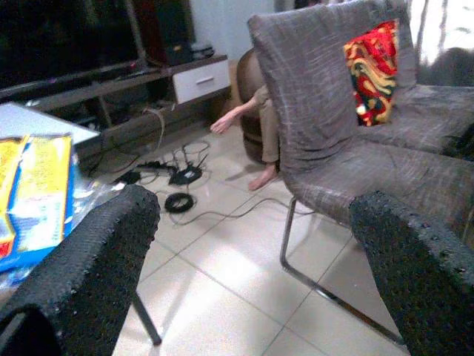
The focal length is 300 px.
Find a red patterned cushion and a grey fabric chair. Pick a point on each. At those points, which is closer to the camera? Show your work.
Red patterned cushion: at (372, 70), depth ~ 110.7 cm
Grey fabric chair: at (333, 110), depth ~ 95.4 cm
Compare the depths: 95.4 < 110.7
Closer to the camera: grey fabric chair
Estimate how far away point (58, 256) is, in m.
0.06
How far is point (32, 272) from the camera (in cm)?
6.0
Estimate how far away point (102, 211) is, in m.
0.08
